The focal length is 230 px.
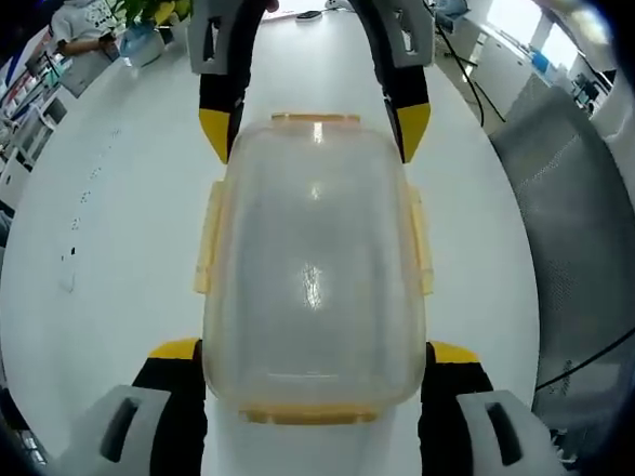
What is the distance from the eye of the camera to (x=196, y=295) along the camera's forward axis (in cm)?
16.3

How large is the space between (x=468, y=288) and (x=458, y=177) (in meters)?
0.124

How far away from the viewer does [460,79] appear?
5.458ft

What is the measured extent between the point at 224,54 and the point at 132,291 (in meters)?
0.208

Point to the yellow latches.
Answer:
(208, 240)

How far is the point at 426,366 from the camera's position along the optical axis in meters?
0.079

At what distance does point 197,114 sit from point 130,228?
0.563ft

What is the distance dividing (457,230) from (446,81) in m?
0.337

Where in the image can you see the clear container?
[314,267]

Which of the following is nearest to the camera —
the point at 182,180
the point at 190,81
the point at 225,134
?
the point at 225,134

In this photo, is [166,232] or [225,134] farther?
[166,232]

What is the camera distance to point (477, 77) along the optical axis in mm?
1601

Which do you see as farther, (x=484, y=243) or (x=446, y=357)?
(x=484, y=243)

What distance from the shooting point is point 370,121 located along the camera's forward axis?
0.240 meters

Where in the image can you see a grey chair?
[579,251]

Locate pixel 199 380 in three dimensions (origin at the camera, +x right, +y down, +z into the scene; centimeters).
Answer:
(-4.8, 5.8, 7.1)

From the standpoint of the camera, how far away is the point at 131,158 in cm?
21.7

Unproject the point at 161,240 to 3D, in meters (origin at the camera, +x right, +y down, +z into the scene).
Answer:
(-0.146, 0.003, 0.179)

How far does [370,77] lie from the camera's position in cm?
28.4

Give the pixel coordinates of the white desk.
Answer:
(104,251)

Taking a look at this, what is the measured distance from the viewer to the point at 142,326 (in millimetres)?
149
